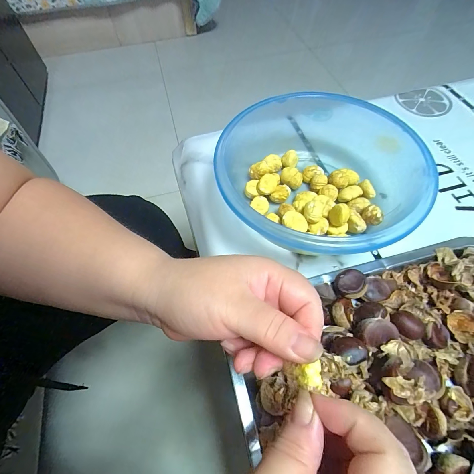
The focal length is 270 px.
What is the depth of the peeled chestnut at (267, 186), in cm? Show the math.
Edge pixels: (268, 173), (268, 195)
Physical span ≈ 2.8 cm
Apparent span = 195 - 173 = 22 px
Depth = focal length · physical span / apparent span = 270 · 2.8 / 22 = 34.4 cm
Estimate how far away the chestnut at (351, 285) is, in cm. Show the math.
Edge pixels: (333, 283), (366, 283)
Physical span ≈ 3.2 cm
Apparent span = 366 - 333 = 33 px
Depth = focal length · physical span / apparent span = 270 · 3.2 / 33 = 26.2 cm
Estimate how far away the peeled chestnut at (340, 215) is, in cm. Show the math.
Edge pixels: (339, 203), (339, 227)
Physical span ≈ 2.6 cm
Apparent span = 227 - 203 = 24 px
Depth = focal length · physical span / apparent span = 270 · 2.6 / 24 = 29.2 cm
